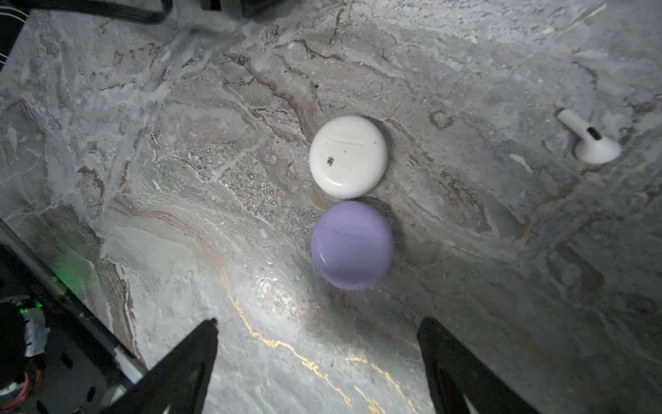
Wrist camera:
Is the white earbud at (x=589, y=138) in the direction the gripper goes when it moves left in the camera image?
Answer: No.
Which half of the photo, left or right, would you crop off to get rid of the white earbud at (x=589, y=138)?
Answer: Right.
